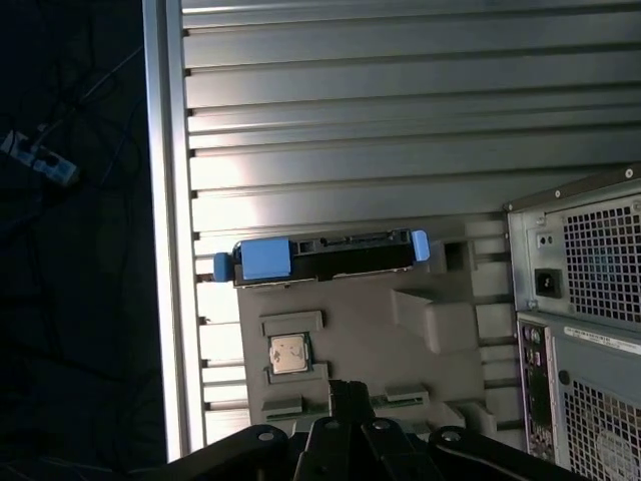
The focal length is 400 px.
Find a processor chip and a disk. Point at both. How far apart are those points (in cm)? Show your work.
Processor chip: pixel (288, 354), depth: about 35.4 cm
Disk: pixel (331, 257), depth: about 22.0 cm
Offset in the image plane: about 9.7 cm
Depth offset = 35.4 - 22.0 = 13.4 cm
Straight-line distance = sqrt(offset in the image plane^2 + depth offset^2) = sqrt(9.7^2 + 13.4^2) = 16.5 cm
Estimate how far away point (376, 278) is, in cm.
37.1
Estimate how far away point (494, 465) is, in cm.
9.4
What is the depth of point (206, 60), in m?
0.381
